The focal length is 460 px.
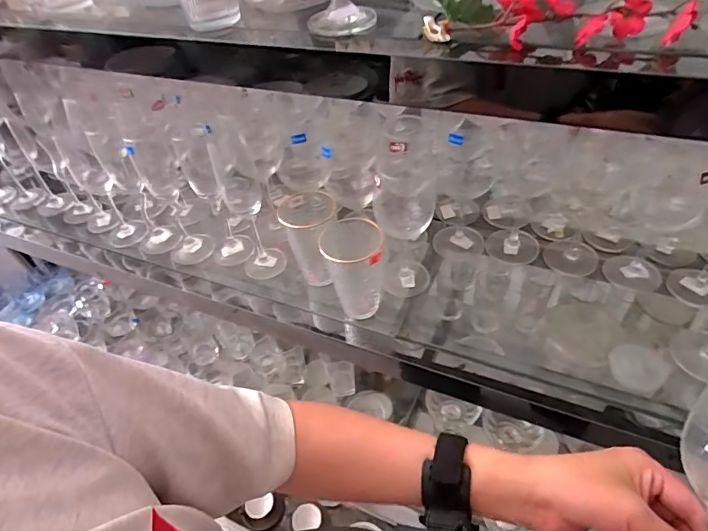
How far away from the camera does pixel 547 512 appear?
311 millimetres

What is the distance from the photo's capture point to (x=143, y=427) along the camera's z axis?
25.7 centimetres

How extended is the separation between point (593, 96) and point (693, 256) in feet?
1.053

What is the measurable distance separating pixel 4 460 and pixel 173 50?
0.497 meters

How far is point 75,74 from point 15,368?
2.615 ft

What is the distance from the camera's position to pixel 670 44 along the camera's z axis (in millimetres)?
369

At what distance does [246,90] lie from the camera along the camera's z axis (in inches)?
32.40

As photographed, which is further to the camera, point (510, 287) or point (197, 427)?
point (510, 287)

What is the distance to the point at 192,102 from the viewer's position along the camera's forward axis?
2.784ft

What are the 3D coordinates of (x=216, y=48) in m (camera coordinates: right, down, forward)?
(-0.156, -0.247, 0.521)

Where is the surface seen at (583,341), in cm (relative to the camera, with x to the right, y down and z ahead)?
(45.6, 15.2, 91.2)

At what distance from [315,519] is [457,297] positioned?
2.241 feet

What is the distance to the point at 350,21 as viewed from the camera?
468 mm

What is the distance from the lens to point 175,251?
2.505 ft

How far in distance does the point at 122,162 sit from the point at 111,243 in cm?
14.5

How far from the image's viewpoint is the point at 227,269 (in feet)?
2.461

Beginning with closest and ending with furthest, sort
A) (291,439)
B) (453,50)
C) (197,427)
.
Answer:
(197,427), (291,439), (453,50)

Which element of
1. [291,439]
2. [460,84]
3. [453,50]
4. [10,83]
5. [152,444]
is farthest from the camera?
[10,83]

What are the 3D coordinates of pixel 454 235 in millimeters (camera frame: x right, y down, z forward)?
(160, -48, 724)

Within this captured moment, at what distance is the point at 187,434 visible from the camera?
0.294 m

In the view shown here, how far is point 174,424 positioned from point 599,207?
695 mm

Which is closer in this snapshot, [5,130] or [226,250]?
[226,250]

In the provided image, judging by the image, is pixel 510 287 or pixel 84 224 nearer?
pixel 84 224
